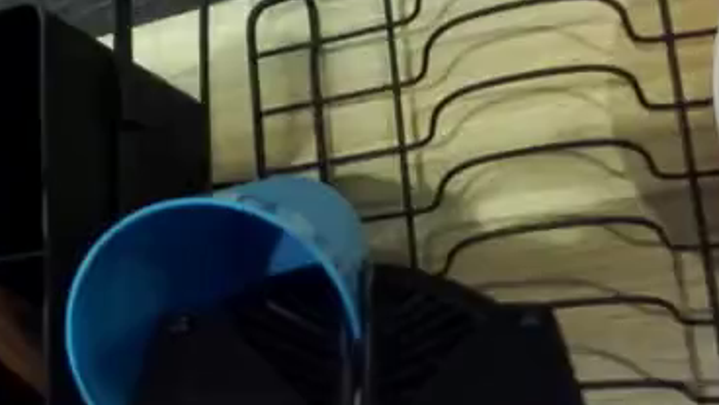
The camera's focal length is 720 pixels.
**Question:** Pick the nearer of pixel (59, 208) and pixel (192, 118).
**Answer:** pixel (59, 208)

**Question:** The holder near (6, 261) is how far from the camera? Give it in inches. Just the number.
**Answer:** 8.7

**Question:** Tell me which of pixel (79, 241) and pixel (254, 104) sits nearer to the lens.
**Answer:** pixel (79, 241)

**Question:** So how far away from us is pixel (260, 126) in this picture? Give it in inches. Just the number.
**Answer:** 12.8

